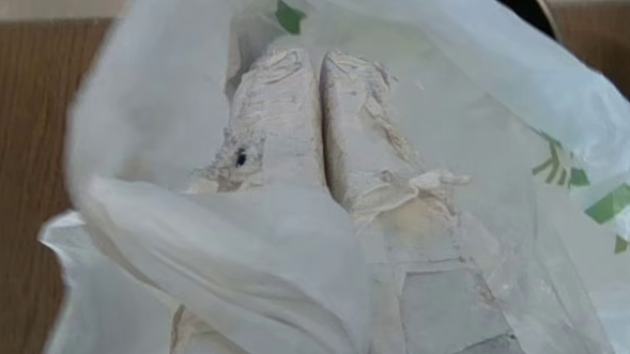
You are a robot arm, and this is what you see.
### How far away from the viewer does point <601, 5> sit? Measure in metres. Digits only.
0.767

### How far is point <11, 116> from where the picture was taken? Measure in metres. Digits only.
0.722

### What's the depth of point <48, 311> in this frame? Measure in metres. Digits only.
0.679

